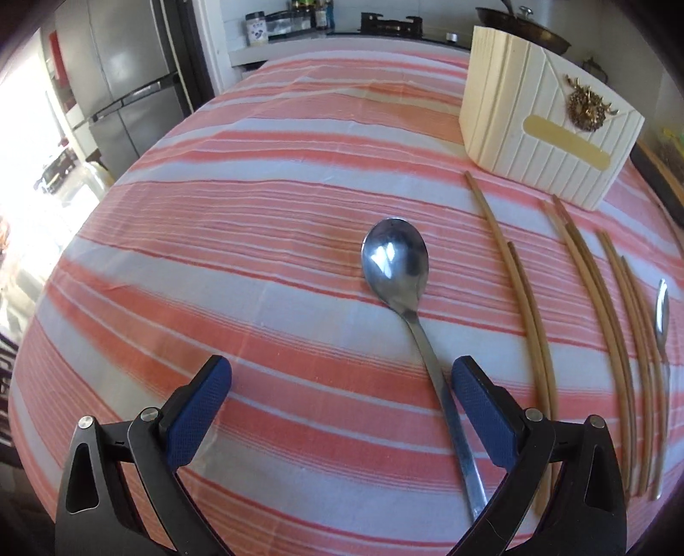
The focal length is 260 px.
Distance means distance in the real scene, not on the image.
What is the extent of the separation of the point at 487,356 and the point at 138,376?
0.186m

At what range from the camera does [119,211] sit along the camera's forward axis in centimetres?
19.2

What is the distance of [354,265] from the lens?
142mm

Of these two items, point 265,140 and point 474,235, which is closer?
point 474,235

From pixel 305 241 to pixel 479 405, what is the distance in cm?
12.3

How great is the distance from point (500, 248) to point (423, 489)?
0.140 meters

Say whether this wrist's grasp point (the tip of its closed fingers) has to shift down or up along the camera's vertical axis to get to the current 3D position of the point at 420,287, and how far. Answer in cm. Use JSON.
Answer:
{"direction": "up", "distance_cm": 3.3}

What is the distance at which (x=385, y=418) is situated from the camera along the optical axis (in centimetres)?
10.1

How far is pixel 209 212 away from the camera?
173mm

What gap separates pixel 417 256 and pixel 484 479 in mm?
111

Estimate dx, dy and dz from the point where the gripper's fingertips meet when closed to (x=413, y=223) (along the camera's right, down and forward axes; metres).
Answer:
(0.045, -0.071, 0.026)

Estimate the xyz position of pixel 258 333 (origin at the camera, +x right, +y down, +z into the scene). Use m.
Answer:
(-0.040, 0.025, 0.124)

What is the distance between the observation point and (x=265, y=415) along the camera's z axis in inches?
4.05

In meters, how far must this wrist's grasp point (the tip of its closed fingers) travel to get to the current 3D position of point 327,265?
0.046

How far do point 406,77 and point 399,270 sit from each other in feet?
1.353

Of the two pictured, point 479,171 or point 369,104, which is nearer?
point 479,171

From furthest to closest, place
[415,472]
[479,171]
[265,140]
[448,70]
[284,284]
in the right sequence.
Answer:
[448,70] > [265,140] > [479,171] > [284,284] > [415,472]

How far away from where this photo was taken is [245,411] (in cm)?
10.4

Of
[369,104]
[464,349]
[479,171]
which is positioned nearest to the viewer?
[464,349]

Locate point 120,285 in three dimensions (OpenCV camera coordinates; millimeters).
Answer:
(-160, 1, 144)

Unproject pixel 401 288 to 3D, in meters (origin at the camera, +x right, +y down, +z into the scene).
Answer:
(0.028, 0.002, 0.119)

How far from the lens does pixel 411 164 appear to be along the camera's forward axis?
190mm

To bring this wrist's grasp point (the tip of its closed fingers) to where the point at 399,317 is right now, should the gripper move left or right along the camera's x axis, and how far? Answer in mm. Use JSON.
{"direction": "right", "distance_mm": 29}

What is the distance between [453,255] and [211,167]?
0.214 metres

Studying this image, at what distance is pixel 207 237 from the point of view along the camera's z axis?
6.27 inches

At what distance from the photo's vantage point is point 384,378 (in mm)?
110
